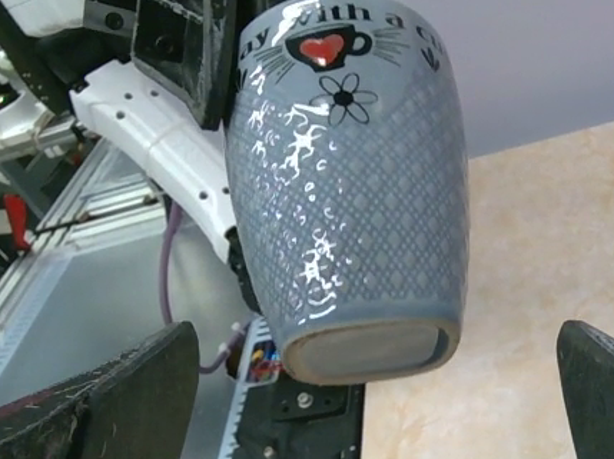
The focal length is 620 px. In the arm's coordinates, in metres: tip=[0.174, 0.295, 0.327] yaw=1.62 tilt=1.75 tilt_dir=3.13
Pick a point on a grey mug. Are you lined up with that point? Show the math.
Grey mug: at (347, 146)
Going straight down, the gripper lands at: (378, 335)
Offset right in the picture ≈ 0.005 m, after correcting for the viewing angle (in raw pixels, the point is left of the landing spot)
Offset up in the picture ≈ 0.020 m
Picture right, in the arm's axes = (cos(yaw), sin(yaw)) = (cos(1.62), sin(1.62)) = (-0.049, 0.999)
Picture up, in the arm's axes = (-sin(yaw), cos(yaw)) = (-0.999, -0.049)
Move = offset right × picture right + offset up × picture up = 0.005 × (-0.049, 0.999) + 0.020 × (-0.999, -0.049) = (-0.020, 0.004) m
New position = tip + move = (0.174, 0.295) + (-0.020, 0.004) = (0.154, 0.299) m
Length of the move = √((-0.020)² + 0.004²) = 0.02040 m
Lined up (within 0.02 m)? 0.02040 ≥ 0.02, so no
